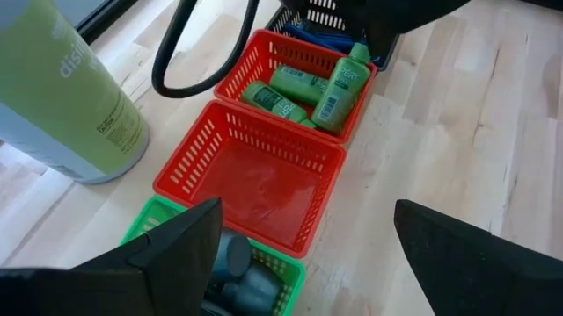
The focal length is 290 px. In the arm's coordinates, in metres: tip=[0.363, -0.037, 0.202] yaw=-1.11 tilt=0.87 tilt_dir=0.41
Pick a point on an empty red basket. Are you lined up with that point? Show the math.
Empty red basket: pixel (251, 179)
Going straight down, the gripper lands at: (286, 268)
Gap right in the picture ≈ -0.036 m
Gap up in the picture ≈ 0.103 m
Picture right, in the arm's axes = (cos(yaw), sin(yaw)) = (cos(-1.11), sin(-1.11)) = (0.445, -0.896)
Picture up, in the arm's axes = (-sin(yaw), cos(yaw)) = (0.896, 0.445)
Move = gap right * picture right + gap up * picture up = -0.036 * (0.445, -0.896) + 0.103 * (0.896, 0.445) = (0.076, 0.078) m
Goal = tip + move = (0.363, -0.037) + (0.076, 0.078) = (0.439, 0.041) m
Distance to move = sqrt(0.076^2 + 0.078^2) = 0.109 m
Lined up (within 0.02 m)? 0.109 >= 0.02, so no
